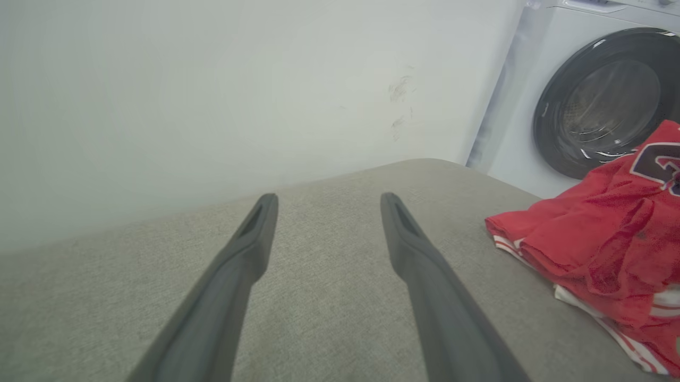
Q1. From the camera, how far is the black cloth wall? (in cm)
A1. can't see any black cloth wall

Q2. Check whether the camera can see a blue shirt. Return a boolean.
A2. false

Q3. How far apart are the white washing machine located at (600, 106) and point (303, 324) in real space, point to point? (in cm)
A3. approx. 107.9 centimeters

